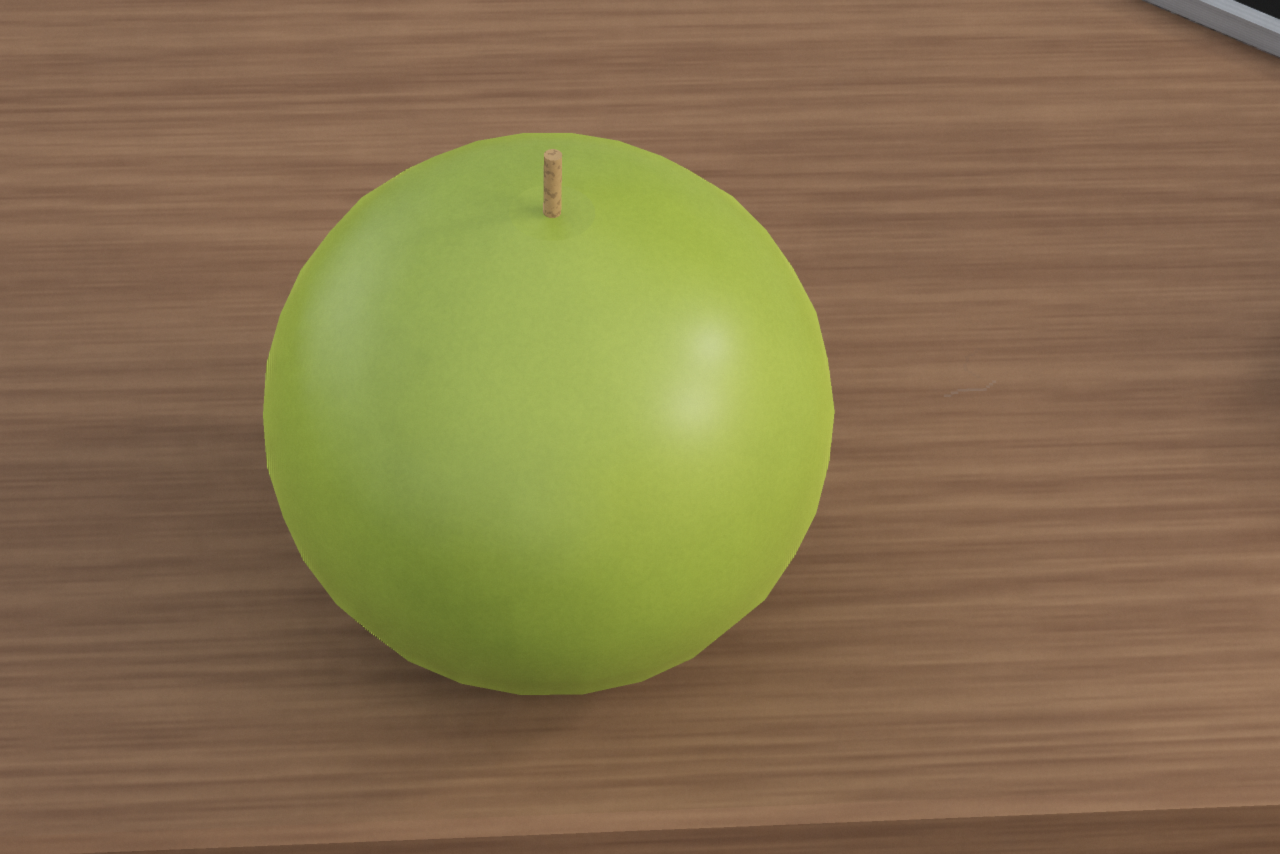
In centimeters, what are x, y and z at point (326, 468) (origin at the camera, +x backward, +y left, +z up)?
(-42.3, 4.3, -0.6)

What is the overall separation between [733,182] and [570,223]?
13.2cm

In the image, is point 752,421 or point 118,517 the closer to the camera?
point 752,421

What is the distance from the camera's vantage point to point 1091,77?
57.7cm

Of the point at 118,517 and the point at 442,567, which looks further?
the point at 118,517

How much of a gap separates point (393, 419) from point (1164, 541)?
141mm

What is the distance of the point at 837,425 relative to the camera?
0.507 metres

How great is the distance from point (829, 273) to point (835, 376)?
0.026 meters

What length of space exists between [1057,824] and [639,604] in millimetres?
77

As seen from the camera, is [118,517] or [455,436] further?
[118,517]

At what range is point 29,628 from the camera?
46.9 centimetres

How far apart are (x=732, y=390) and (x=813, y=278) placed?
0.384 feet

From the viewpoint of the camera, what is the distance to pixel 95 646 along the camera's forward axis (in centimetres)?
46.7

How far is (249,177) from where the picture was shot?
1.798 feet

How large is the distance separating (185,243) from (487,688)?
0.128 metres

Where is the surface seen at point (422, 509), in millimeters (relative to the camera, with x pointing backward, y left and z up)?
(-415, 29, -11)

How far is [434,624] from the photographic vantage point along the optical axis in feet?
1.397

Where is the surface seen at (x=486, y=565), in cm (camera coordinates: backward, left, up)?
(-41.6, 2.1, -1.9)

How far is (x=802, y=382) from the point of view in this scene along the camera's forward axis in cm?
43.2

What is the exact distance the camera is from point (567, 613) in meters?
0.421

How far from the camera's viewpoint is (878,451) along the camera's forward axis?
1.650ft
